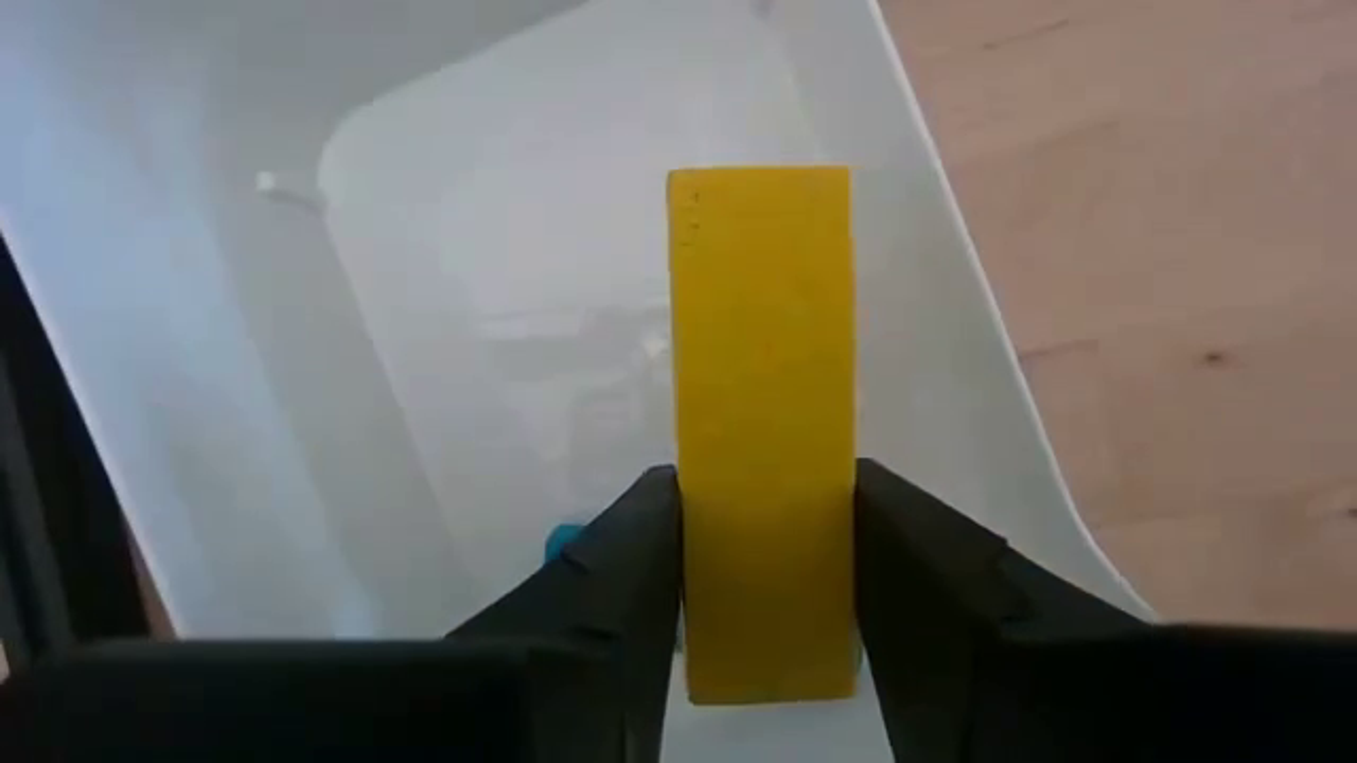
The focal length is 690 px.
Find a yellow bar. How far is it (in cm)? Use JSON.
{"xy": [760, 221], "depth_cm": 9.1}
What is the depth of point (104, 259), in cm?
11.2
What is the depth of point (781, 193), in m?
0.090
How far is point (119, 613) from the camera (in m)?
0.182
